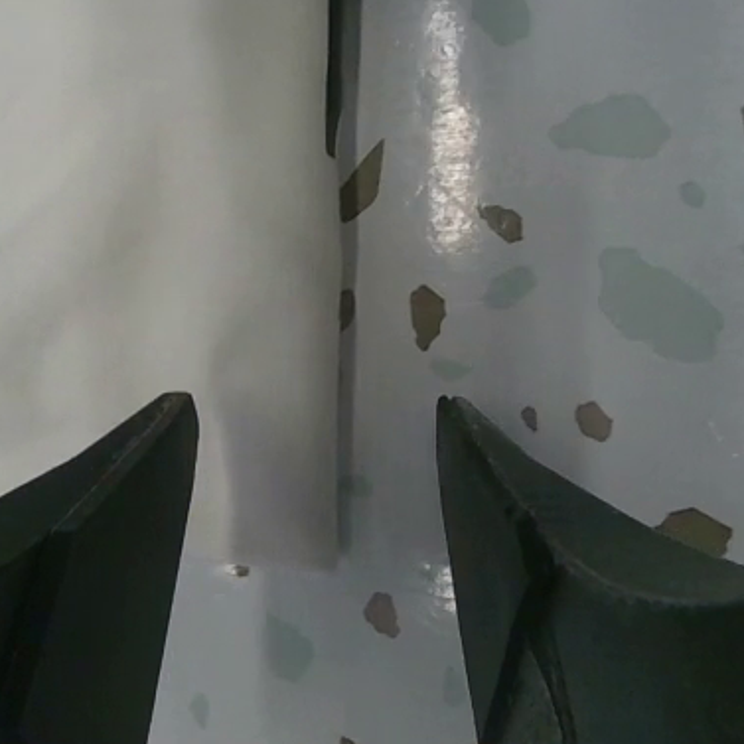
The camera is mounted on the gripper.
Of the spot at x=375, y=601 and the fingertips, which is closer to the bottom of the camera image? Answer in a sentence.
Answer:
The spot at x=375, y=601 is closer to the bottom edge than the fingertips.
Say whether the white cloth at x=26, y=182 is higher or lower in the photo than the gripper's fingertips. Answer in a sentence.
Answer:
The white cloth at x=26, y=182 is higher in the photo.
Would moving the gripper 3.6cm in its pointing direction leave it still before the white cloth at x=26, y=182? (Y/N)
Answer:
Y
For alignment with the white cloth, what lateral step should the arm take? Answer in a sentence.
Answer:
The lateral shift required before the jaws line up with the white cloth is 6.6cm left.
